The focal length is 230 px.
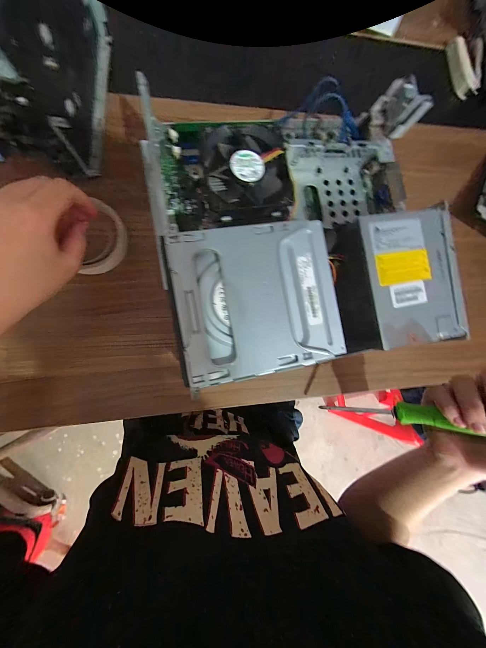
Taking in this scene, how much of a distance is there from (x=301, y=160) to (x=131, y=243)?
0.255 metres

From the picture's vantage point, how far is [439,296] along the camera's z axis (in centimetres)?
25.8

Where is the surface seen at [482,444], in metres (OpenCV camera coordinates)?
(0.213, 0.107, 0.201)

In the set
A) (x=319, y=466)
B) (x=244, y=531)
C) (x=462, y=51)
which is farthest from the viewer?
(x=319, y=466)

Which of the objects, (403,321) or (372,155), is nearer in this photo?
(403,321)

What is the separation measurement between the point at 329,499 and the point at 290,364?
0.162 metres

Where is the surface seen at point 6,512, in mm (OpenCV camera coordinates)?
(-844, 671, 805)

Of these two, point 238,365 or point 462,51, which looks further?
point 462,51

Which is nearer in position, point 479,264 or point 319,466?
point 479,264

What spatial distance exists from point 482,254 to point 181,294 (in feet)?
1.860

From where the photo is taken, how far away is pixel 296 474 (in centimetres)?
27.2

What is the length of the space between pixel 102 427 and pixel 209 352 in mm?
1033

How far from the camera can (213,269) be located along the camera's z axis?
0.222 metres

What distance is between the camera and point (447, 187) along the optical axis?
0.403 m

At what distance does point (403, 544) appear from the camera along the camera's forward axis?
0.871ft

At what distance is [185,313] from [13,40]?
0.775 ft

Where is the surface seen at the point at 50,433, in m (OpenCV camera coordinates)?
(-0.785, 0.446, 0.920)

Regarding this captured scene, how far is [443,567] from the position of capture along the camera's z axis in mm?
244

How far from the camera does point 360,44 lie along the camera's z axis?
0.501m

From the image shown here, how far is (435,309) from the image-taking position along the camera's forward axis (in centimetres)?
25.8

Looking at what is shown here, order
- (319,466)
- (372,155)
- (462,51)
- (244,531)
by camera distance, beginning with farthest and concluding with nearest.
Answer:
(319,466), (462,51), (372,155), (244,531)

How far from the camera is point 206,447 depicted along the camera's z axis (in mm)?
267

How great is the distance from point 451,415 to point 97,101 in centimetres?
53.1
